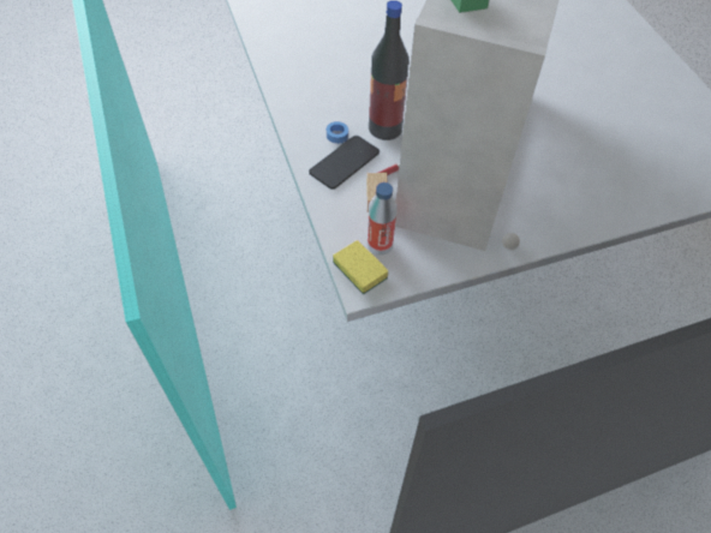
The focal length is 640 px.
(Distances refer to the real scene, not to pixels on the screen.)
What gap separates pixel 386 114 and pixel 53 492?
1.36 meters

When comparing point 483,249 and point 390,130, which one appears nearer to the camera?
point 483,249

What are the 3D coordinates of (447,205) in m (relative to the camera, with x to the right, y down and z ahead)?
(0.167, -0.111, 1.158)

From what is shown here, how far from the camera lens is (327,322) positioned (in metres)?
2.11

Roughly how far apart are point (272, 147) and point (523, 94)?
5.745 ft

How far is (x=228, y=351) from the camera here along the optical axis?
204.2 centimetres

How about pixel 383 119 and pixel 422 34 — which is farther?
pixel 383 119

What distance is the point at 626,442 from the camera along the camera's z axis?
4.158 feet

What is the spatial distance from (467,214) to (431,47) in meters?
0.34

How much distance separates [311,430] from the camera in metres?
1.90

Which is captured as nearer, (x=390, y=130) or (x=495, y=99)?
(x=495, y=99)

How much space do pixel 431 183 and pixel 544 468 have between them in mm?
580

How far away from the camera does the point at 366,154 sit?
1355 mm

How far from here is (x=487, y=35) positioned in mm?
878

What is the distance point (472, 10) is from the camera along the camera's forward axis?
909mm

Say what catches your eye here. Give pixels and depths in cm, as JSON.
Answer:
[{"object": "phone", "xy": [344, 162], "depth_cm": 133.9}, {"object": "bottle", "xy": [382, 220], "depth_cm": 112.9}]

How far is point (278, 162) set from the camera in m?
2.51

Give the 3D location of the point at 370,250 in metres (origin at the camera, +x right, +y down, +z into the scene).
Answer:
(0.029, -0.031, 1.216)
